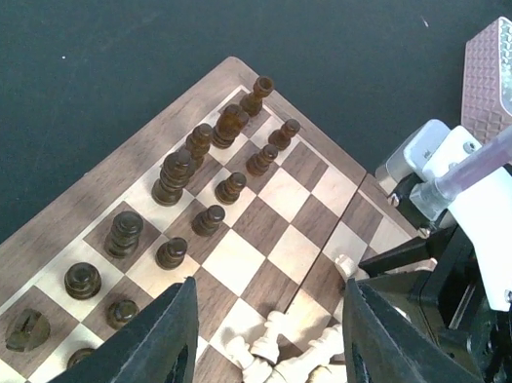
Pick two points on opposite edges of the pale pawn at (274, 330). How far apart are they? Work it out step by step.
Actual size ≈ 2.7 cm
Edges: (262, 357), (283, 314)
Size in the image = √((283 - 262)² + (357 - 314)²) = 48 px
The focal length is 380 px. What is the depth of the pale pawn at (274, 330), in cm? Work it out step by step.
Distance = focal length · actual size / size in the image = 380 · 2.7 / 48 = 21.4 cm
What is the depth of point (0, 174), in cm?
22.2
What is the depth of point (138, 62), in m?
0.29
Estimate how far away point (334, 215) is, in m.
0.28
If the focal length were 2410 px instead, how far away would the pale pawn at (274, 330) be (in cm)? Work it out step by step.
Distance = focal length · actual size / size in the image = 2410 · 2.7 / 48 = 135.6 cm
